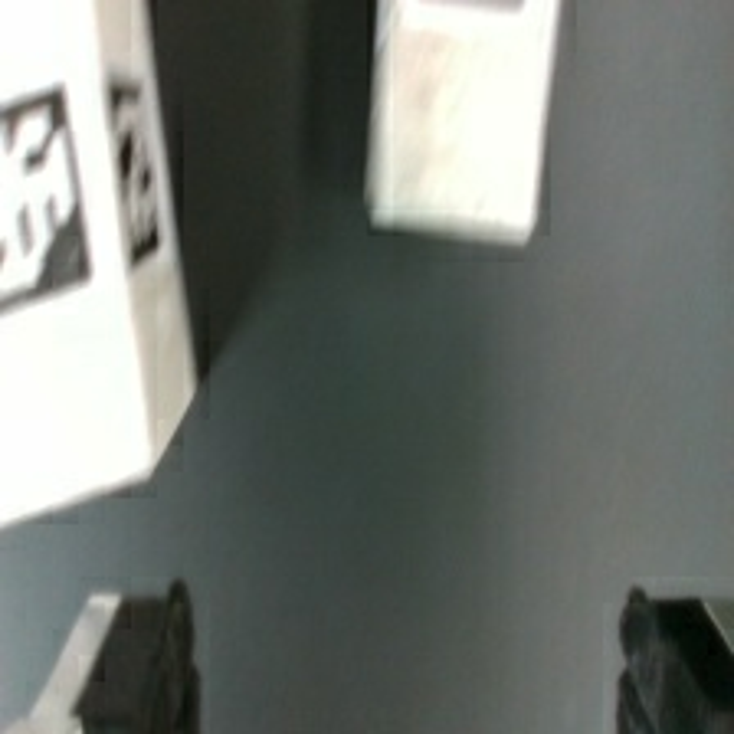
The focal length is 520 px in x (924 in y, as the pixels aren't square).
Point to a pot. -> I don't see a pot.
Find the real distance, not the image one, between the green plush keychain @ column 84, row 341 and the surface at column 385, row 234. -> I can't tell, because I don't see any green plush keychain.
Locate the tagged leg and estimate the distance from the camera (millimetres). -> column 83, row 263, 94 millimetres
